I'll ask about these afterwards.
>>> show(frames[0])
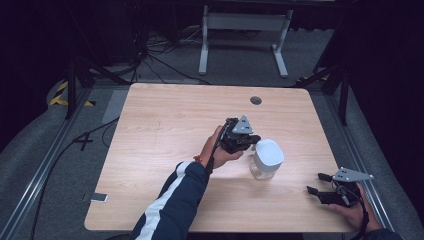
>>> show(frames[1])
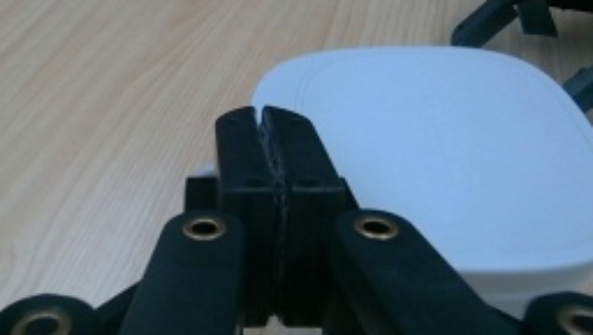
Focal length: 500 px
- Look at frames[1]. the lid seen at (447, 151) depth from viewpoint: 0.132 m
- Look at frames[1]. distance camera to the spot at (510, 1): 0.315 m
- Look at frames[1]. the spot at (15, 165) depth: 0.259 m
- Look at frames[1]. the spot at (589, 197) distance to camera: 0.120 m
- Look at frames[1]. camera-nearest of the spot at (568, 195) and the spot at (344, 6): The spot at (568, 195)
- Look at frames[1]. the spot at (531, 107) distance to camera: 0.144 m
